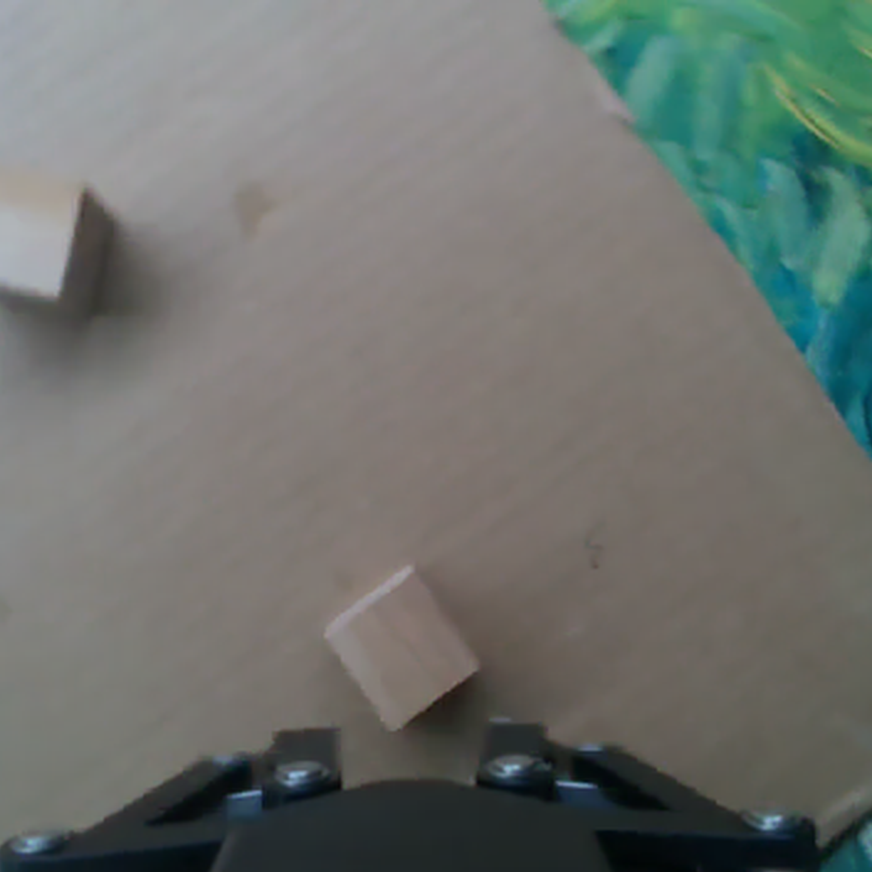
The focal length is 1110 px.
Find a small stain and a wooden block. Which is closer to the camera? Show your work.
Small stain: at (253, 198), depth ≈ 31.7 cm
Wooden block: at (396, 638), depth ≈ 28.5 cm
Compare the depths: 28.5 < 31.7
Closer: wooden block
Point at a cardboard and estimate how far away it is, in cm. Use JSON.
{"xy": [33, 522], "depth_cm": 31.0}
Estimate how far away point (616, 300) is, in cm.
32.0
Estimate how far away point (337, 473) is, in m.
0.313
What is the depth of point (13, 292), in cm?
31.2
